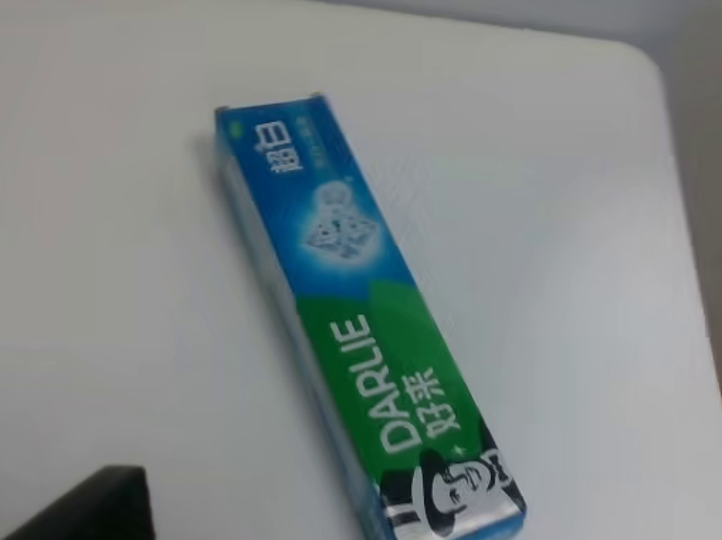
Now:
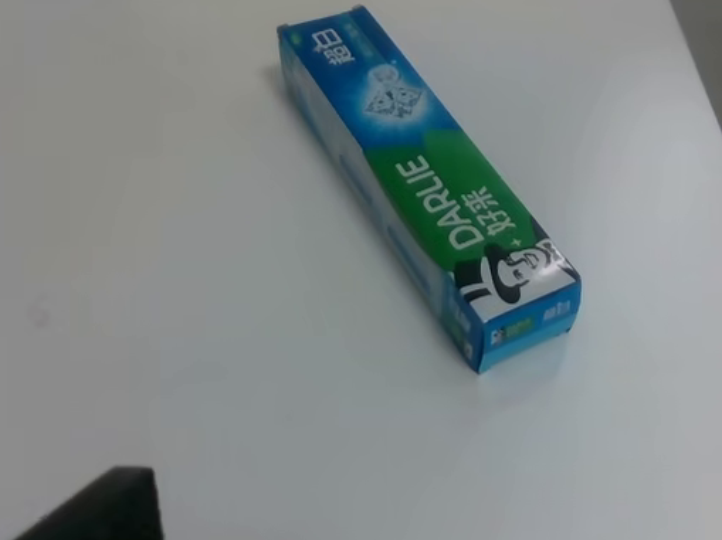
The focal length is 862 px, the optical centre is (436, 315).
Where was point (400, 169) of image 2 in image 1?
[335, 330]
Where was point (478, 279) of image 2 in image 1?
[407, 498]
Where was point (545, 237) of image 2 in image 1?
[492, 446]
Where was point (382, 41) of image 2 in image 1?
[337, 146]
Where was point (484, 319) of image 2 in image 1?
out of view
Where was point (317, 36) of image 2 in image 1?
[261, 129]
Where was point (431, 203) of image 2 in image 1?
[366, 383]
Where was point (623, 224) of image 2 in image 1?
[582, 404]
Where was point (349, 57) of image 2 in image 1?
[296, 165]
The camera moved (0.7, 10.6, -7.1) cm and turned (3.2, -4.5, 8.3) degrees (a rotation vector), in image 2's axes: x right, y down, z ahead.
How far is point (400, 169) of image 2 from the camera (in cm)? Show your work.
Same point in image 1: (335, 330)
Lens distortion: small
Corrected for the turn = (335, 330) rotated by (-3.2, 4.5, -8.3) degrees = (409, 387)
Shift in y = 387 - 169 = 218 px
Pixels from centre = 387 - 315 = 72 px
Depth = (focal length * move down - pixels from centre * move ahead) / shift = (862 * 10.6 - 72 * (-7.1)) / 218 = (9137.2 - (-511.2)) / 218 = 9648.4 / 218 = 44.3 cm
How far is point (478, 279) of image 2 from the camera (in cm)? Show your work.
Same point in image 1: (407, 498)
Lens distortion: small
Corrected for the turn = (407, 498) rotated by (-3.2, 4.5, -8.3) degrees = (505, 547)
Shift in y = 547 - 279 = 268 px
Pixels from centre = 547 - 315 = 232 px
Depth = (focal length * move down - pixels from centre * move ahead) / shift = (862 * 10.6 - 232 * (-7.1)) / 268 = (9137.2 - (-1647.2)) / 268 = 10784.4 / 268 = 40.2 cm
